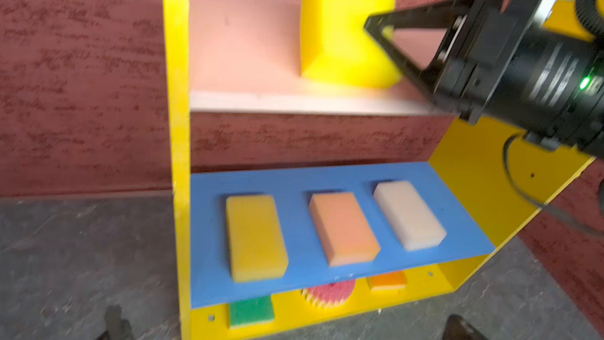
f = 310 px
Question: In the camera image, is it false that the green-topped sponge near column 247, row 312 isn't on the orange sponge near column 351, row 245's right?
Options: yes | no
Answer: no

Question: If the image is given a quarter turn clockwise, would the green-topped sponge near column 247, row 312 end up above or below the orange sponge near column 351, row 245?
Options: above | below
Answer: above

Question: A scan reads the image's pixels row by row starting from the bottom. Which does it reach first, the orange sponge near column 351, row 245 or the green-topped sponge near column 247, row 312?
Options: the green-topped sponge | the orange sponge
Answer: the green-topped sponge

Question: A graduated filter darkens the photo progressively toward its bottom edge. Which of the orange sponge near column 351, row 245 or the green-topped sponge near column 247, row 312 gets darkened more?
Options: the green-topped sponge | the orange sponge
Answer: the green-topped sponge

